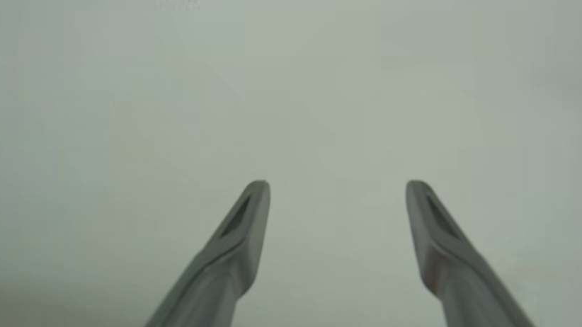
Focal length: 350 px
Work out how far the point at (207, 8) is from the camera's viewpoint.
(A) 372.5 centimeters (B) 60.9 centimeters (C) 203.7 centimeters (D) 111.4 centimeters
B
Say whether the point at (557, 113) is located less than 31 centimeters from the camera that shot this.
(A) Yes (B) No
B
Quick one: the point at (106, 7) nearer the lens than the point at (502, 25)?
(A) No (B) Yes
A
How much distance separates the camera from the point at (178, 255)?
(A) 490.2 centimeters (B) 127.6 centimeters (C) 250.1 centimeters (D) 65.1 centimeters
D
Please report the distance between the lens and the point at (503, 99).
(A) 528.3 centimeters (B) 114.5 centimeters (C) 246.0 centimeters (D) 53.3 centimeters
D
is the point at (514, 259) closer than 30 centimeters to the camera
(A) Yes (B) No
B
